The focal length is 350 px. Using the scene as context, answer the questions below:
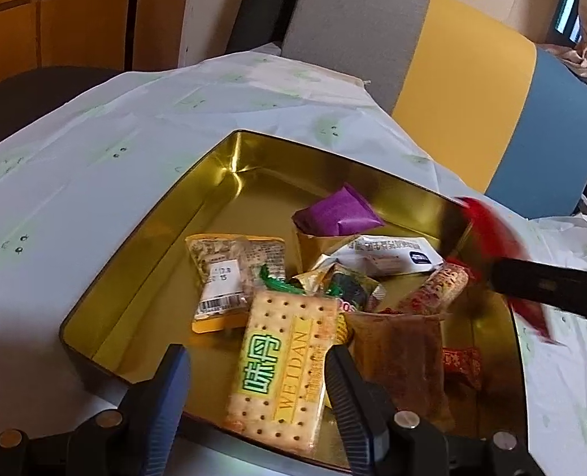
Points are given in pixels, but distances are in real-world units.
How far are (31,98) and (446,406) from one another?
683 mm

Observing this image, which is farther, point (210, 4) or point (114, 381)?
point (210, 4)

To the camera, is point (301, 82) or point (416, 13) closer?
point (301, 82)

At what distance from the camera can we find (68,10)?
61.8 cm

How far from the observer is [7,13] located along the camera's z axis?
43.6 cm

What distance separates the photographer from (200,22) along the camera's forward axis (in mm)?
1225

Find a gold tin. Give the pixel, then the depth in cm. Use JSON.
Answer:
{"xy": [151, 260], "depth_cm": 23.7}

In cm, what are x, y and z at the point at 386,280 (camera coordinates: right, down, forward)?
(8.2, 3.7, 29.8)

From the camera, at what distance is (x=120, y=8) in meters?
0.815

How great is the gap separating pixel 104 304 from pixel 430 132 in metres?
1.026

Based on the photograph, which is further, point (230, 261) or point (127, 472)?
point (230, 261)

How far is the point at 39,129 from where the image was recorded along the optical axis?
35.6 centimetres

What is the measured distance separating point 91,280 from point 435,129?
1015mm

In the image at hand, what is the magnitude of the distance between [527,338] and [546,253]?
0.793ft

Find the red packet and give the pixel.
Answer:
(498, 244)

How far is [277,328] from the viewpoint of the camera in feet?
0.594

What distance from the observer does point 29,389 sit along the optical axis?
151 mm

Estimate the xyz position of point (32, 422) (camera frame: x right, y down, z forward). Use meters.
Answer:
(-0.150, 0.107, 0.138)

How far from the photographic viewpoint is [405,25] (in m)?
0.852

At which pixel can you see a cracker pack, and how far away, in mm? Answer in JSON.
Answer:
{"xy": [281, 367], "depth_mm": 170}
